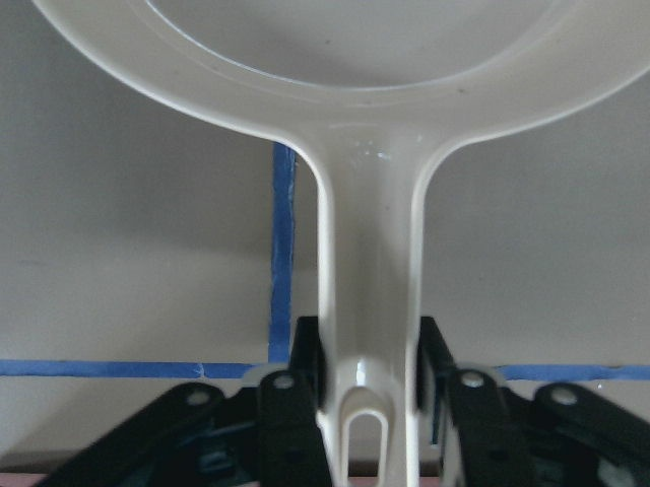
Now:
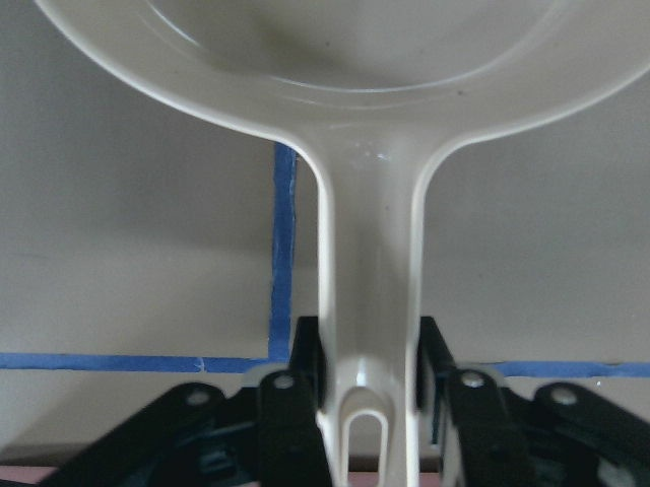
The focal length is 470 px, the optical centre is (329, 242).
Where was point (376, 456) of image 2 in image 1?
[376, 459]
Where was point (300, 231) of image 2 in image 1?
[299, 236]
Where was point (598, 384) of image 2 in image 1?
[599, 386]
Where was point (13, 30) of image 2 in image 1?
[11, 38]
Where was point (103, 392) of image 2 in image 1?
[103, 398]
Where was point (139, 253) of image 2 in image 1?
[138, 259]
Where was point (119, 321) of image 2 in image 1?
[118, 327]
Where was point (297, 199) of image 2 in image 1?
[296, 204]
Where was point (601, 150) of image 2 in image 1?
[600, 153]
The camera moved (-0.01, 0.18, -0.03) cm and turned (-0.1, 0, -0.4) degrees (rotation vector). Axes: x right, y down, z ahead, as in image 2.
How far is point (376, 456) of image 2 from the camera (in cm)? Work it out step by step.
Match in image 1: (376, 459)
Lens distortion: small
With the camera's turn undone = (376, 459) rotated by (0.1, 0, 0.4) degrees = (374, 458)
Disparity in x = 374 − 376 = -2 px, too small to triangulate
Depth by eye ≈ 25.0 cm
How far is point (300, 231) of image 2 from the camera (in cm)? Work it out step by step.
Match in image 1: (299, 236)
Lens distortion: small
With the camera's turn undone = (299, 236) rotated by (0.1, 0, 0.4) degrees = (299, 235)
Disparity in y = 235 − 231 = 4 px, too small to triangulate
Depth by eye ≈ 21.6 cm
